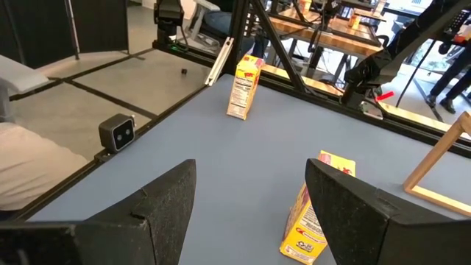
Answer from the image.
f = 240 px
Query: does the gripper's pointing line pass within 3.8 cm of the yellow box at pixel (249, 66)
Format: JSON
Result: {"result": true}
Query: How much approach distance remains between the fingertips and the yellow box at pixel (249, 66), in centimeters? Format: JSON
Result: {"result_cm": 39.3}
